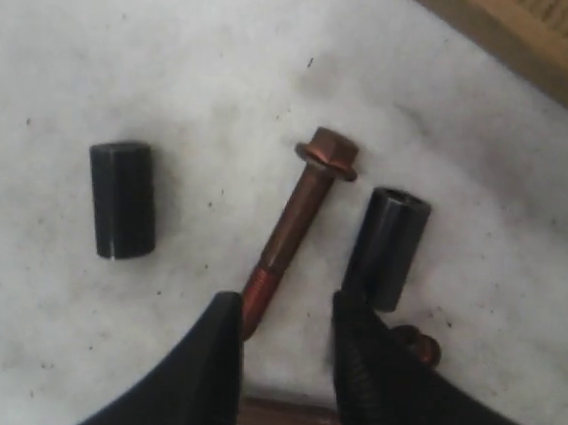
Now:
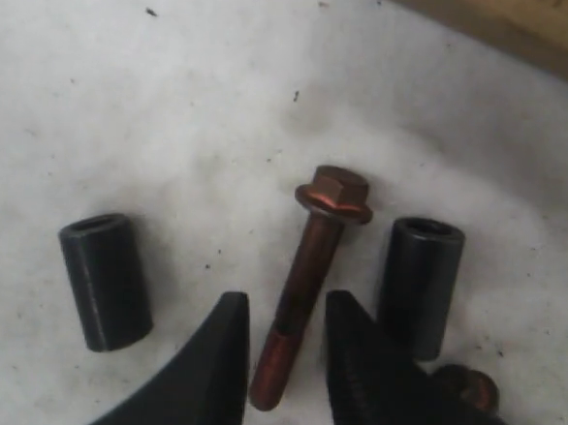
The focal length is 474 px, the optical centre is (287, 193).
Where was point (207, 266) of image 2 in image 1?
[210, 204]
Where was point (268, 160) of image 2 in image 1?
[277, 116]
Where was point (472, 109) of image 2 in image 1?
[457, 101]
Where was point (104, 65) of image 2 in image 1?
[153, 12]
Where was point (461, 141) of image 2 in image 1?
[444, 127]
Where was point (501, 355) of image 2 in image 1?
[450, 326]
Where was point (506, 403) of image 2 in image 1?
[448, 369]
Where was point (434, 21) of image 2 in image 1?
[437, 20]
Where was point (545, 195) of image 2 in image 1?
[509, 186]
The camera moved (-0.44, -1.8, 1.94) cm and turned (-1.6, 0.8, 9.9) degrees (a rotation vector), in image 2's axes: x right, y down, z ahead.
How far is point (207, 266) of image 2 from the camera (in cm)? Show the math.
Same point in image 1: (210, 204)
Lens distortion: small
Without the rotation = (210, 204) rotated by (1.6, -0.8, -9.9) degrees = (205, 205)
Disparity in y = 205 - 266 = -61 px
Pixels from centre = 205 - 193 = 12 px
Depth = (focal length × move down - pixels from centre × move ahead) / disparity = (474 × (-1.8) - 12 × 1.94) / (-61) = (-853.2 - 23.28) / (-61) = -876.48 / (-61) = 14.4 cm
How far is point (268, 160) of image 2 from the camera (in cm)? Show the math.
Same point in image 1: (277, 116)
Lens distortion: small
Without the rotation = (277, 116) rotated by (1.6, -0.8, -9.9) degrees = (256, 106)
Disparity in y = 106 - 160 = -54 px
Pixels from centre = 106 - 193 = -87 px
Depth = (focal length × move down - pixels from centre × move ahead) / disparity = (474 × (-1.8) - (-87) × 1.94) / (-54) = (-853.2 - (-168.78)) / (-54) = -684.42 / (-54) = 12.7 cm
